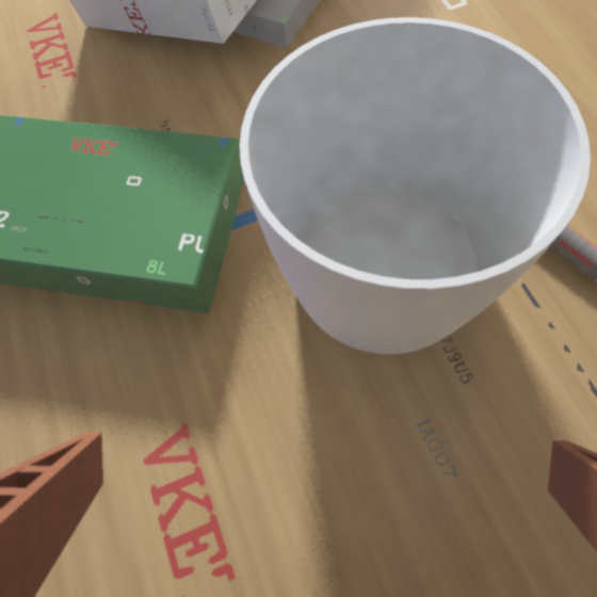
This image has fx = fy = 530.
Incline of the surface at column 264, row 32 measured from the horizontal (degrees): 90
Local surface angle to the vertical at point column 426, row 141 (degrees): 9
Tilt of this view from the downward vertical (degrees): 25
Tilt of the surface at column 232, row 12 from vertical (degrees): 11
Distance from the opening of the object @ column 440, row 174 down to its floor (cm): 6.2
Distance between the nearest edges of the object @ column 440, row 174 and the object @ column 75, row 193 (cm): 2.1
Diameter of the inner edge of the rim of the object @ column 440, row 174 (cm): 7.7
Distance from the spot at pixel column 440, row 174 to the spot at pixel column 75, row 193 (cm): 12.4
